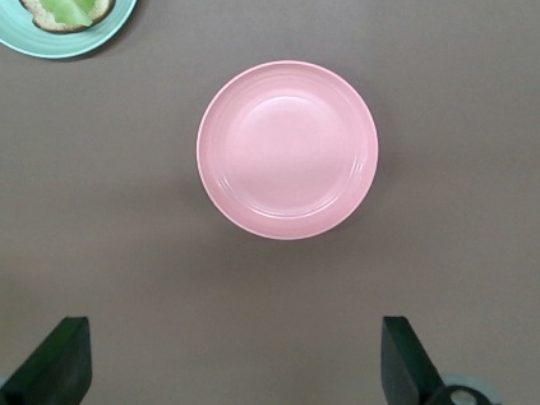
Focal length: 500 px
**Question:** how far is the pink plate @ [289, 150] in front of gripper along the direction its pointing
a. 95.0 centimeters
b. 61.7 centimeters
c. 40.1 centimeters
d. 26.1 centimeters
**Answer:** c.

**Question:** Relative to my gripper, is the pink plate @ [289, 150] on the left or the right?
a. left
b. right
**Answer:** b.

